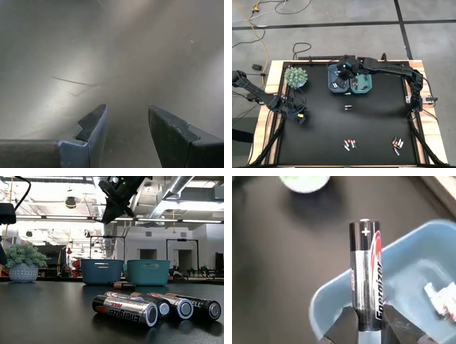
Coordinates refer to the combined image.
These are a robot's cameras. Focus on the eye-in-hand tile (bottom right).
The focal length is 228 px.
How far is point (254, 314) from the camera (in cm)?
33.5
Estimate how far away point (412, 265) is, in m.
0.333
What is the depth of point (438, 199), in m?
0.366
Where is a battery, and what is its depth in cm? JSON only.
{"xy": [367, 271], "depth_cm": 9.9}
